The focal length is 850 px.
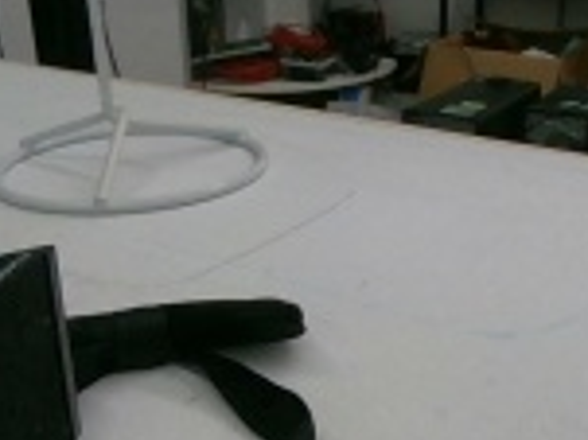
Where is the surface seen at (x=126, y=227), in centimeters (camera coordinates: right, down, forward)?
(-7.0, 0.4, 37.1)

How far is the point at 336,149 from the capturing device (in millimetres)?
468

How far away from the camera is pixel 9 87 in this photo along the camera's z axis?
0.64 metres

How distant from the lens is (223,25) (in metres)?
3.10

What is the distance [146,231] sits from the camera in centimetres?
36.4

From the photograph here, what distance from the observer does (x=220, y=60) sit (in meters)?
2.93

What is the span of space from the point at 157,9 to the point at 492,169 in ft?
7.21

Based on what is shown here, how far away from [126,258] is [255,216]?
0.07 meters

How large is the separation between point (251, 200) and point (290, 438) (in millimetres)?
195

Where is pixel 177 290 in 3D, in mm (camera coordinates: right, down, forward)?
(-41, 26, 311)

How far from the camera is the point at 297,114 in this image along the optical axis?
543mm

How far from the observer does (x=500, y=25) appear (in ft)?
10.50

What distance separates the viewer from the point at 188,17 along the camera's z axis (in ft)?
9.56

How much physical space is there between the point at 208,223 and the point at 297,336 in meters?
0.12

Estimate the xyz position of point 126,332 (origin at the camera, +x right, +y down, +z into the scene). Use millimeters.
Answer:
(-48, 33, 254)

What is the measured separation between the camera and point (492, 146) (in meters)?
0.46

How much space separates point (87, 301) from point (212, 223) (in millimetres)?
80

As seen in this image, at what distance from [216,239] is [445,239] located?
0.311ft
